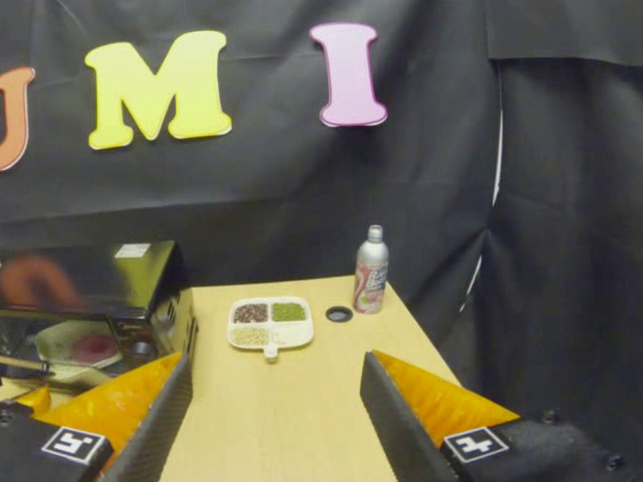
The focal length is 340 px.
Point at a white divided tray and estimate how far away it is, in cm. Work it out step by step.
Pixel: (266, 336)
Edges: (226, 330), (312, 327)
Size in the image = √((312 − 226)² + (330 − 327)²) = 86 px
Real size ≈ 15.9 cm
Distance from the camera = focal length × real size ÷ size in the image = 340 × 15.9 ÷ 86 = 62.9 cm
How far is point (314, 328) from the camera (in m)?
0.62
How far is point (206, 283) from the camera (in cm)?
82.8
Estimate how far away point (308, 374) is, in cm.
50.2
